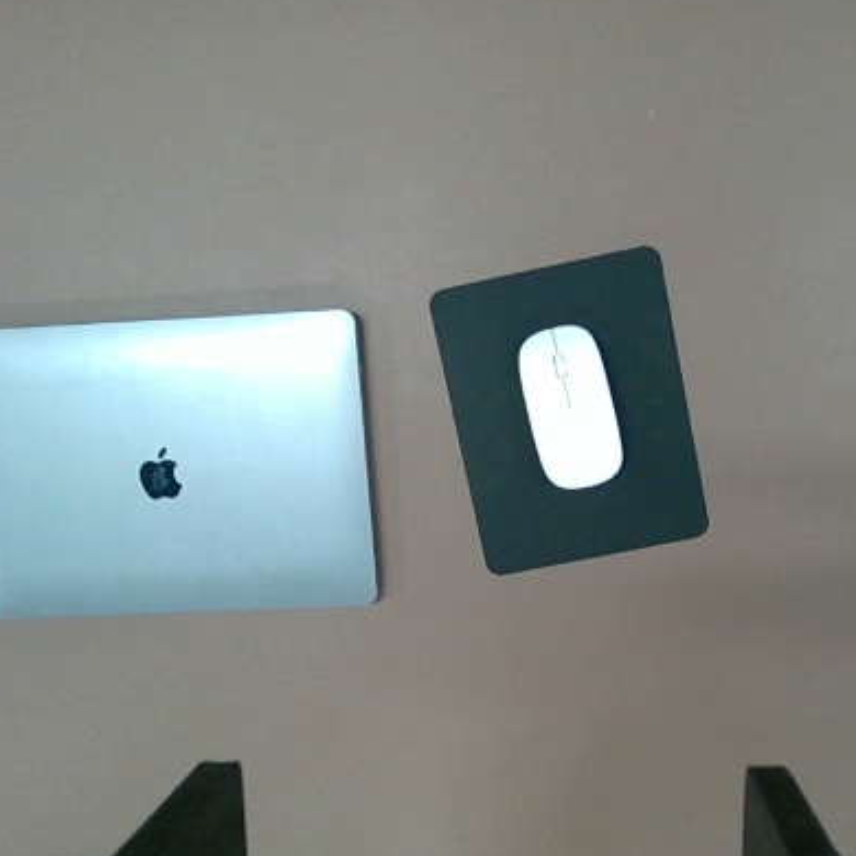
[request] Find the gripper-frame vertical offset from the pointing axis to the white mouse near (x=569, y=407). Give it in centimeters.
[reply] 8.0 cm up.
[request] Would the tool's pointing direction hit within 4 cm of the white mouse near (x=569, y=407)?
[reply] Nope.
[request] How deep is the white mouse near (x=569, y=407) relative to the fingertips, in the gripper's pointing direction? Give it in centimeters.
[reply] Approximately 43.2 cm.
